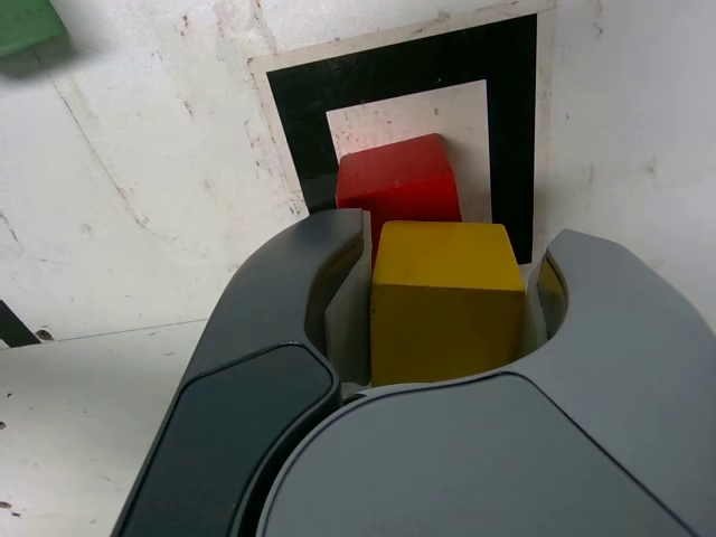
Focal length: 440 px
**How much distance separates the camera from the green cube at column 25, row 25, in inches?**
approximately 5.6in

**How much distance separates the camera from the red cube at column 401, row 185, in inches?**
approximately 5.7in

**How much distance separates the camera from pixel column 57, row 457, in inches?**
approximately 12.2in

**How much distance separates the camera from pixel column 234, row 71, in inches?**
approximately 6.4in

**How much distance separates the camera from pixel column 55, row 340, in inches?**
approximately 9.6in

